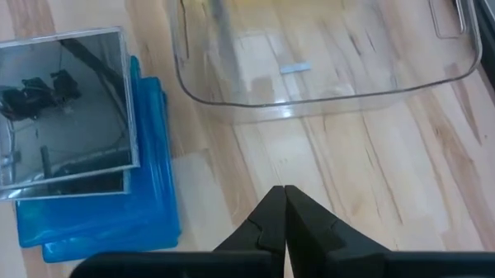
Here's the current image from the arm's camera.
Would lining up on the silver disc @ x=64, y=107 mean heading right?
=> no
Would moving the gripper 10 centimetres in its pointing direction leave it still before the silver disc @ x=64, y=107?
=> yes
